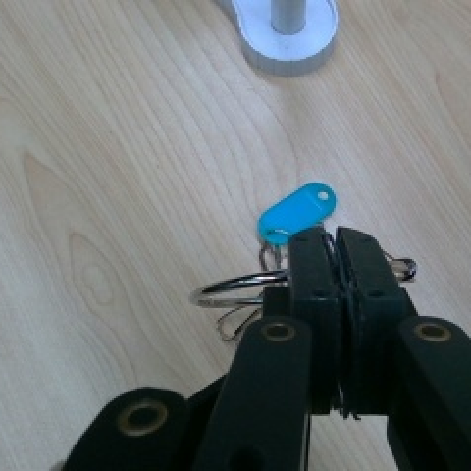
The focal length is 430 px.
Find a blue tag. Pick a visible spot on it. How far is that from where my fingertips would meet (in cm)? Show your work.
Where the fingertips would meet: at (325, 260), depth: about 11.2 cm
Blue tag: at (303, 210), depth: about 23.3 cm
Forward = object depth - fingertip depth = 23.3 - 11.2 = 12.1 cm
Right of the fingertips: about -0.3 cm
Down from the fingertips: about -2.0 cm
Straight-line distance = sqrt(forward^2 + right^2 + down^2) = sqrt(12.1^2 + (-0.3)^2 + (-2.0)^2) = 12.3 cm
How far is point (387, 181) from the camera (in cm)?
24.0
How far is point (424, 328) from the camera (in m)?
0.075
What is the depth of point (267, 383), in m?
0.061
